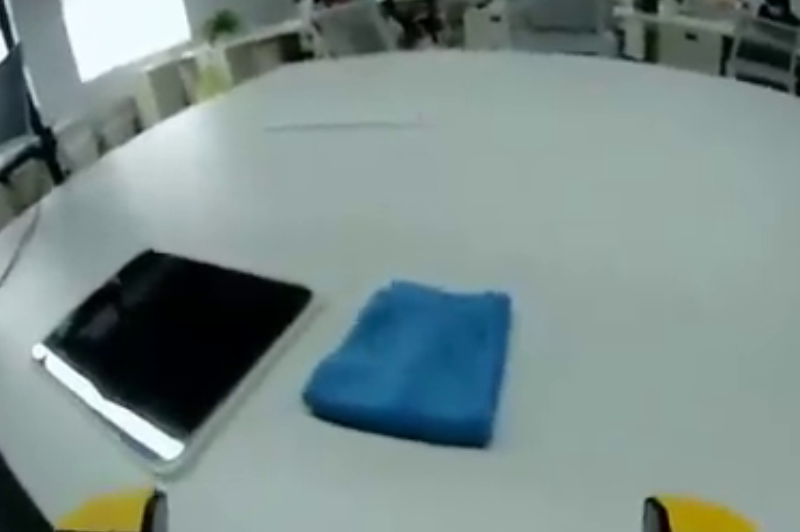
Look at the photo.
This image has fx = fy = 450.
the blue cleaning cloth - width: 9 cm
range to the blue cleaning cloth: 23 cm
